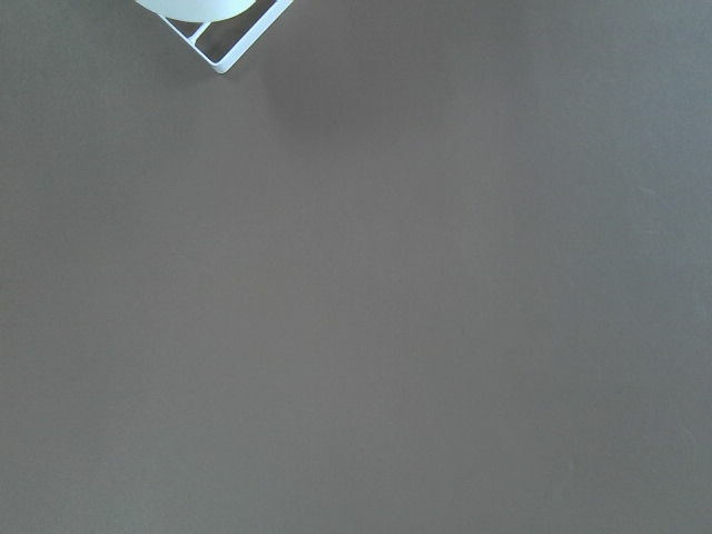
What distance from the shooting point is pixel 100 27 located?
0.317m

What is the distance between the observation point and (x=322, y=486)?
31.5cm

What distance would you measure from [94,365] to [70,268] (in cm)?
6.2

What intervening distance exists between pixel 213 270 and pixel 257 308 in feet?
0.117

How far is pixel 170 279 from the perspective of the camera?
1.041 feet

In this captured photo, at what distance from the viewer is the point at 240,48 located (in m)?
0.308

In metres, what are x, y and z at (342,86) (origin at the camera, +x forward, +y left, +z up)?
(0.312, 0.009, 0.111)

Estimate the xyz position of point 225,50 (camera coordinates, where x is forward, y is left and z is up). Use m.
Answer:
(0.310, 0.079, 0.132)

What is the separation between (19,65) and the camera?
1.047ft

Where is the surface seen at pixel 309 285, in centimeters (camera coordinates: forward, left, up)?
(31.5, 2.8, -0.9)

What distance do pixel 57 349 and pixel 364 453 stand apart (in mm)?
200

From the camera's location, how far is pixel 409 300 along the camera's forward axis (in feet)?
1.026

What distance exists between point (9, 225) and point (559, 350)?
13.62 inches

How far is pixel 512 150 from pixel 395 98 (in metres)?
0.077

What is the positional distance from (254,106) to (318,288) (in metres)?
0.117

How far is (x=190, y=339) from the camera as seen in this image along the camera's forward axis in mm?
317

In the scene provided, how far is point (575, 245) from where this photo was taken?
1.017 feet

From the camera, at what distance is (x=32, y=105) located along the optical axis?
1.047 ft
